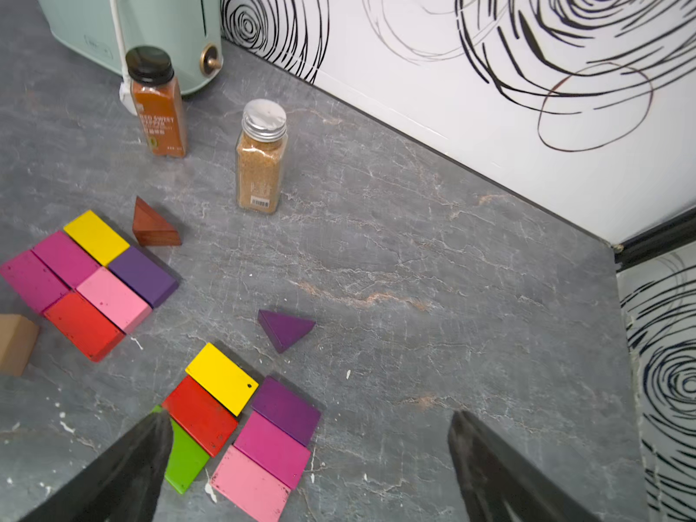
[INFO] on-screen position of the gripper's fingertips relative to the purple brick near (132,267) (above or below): below
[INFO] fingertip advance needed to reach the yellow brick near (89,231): 214 millimetres
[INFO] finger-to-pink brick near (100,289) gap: 269 millimetres
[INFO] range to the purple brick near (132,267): 290 millimetres
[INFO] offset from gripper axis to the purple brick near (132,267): left: 179 millimetres / down: 48 millimetres
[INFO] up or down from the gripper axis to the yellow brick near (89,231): down
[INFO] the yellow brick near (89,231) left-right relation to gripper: left
